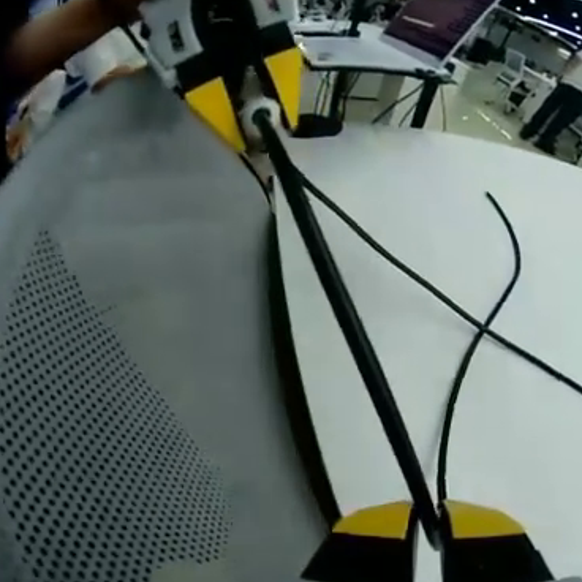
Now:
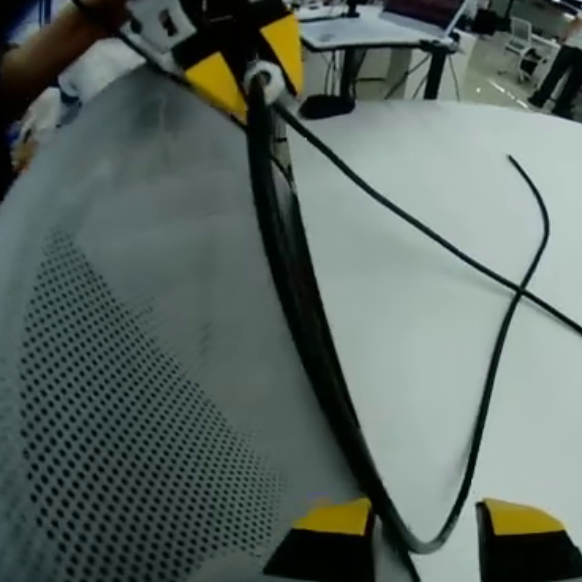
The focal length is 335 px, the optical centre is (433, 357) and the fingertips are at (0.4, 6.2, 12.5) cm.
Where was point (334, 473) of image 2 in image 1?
[294, 492]
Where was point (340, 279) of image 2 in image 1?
[308, 304]
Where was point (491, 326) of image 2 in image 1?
[451, 360]
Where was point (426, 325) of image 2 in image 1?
[388, 355]
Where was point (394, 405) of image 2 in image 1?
[353, 431]
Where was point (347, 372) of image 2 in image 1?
[308, 397]
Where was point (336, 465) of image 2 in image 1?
[296, 485]
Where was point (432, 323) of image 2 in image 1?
[394, 354]
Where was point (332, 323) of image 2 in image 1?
[297, 346]
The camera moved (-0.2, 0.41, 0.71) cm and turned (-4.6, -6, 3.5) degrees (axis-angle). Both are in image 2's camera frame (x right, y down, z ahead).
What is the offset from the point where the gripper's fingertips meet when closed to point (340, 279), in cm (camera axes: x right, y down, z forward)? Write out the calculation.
Match in image 1: (308, 304)
Lens distortion: small
With the camera's turn undone = (308, 304) rotated by (4.6, 6, -3.5) degrees = (341, 285)
Disparity in y = 285 − 279 = 6 px, too small to triangulate
Estimated depth ≈ 30.2 cm
Right of the camera ≈ -8.8 cm
Down from the camera ≈ -7.4 cm
From the fingertips = (right, down, depth) − fingertips = (-8.8, -7.4, 30.2) − (0.4, 6.2, 12.5) = (-9.2, -13.6, 17.7) cm
Between the fingers? no
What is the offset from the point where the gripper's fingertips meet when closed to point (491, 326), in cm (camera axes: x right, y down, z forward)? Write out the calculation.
Match in image 1: (451, 360)
Lens distortion: small
With the camera's turn undone = (451, 360) rotated by (4.6, 6, -3.5) degrees = (486, 331)
Disparity in x = 486 − 491 = -5 px, too small to triangulate
Estimated depth ≈ 31.3 cm
Right of the camera = (x − centre x) × depth ÷ focal length = (491 − 433) × 31.3 ÷ 335 = 5.4 cm
Down from the camera = (y − centre y) × depth ÷ focal length = (326 − 357) × 31.3 ÷ 335 = -2.9 cm
From the fingertips = (right, down, depth) − fingertips = (5.4, -2.9, 31.3) − (0.4, 6.2, 12.5) = (5.0, -9.1, 18.8) cm
Between the fingers? no
